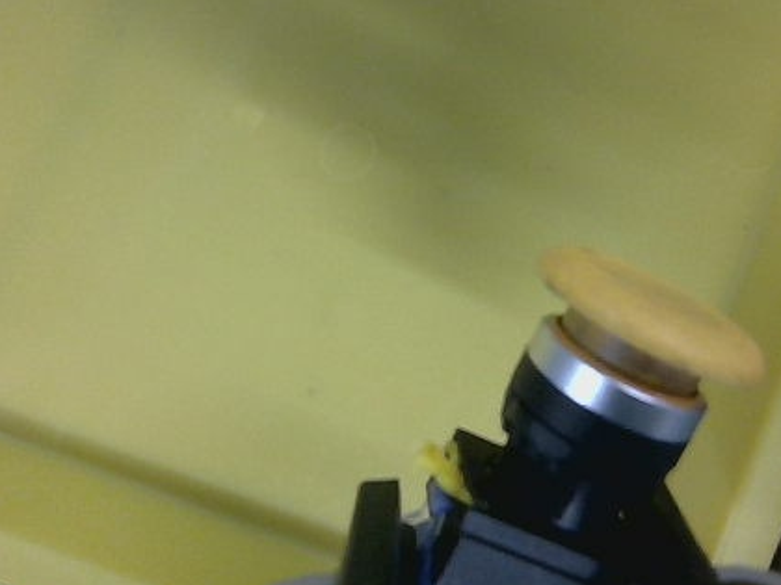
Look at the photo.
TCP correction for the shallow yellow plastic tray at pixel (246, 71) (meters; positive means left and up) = 0.07, 0.09
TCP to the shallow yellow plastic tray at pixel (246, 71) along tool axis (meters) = 0.09
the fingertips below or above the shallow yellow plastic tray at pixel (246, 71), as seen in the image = below
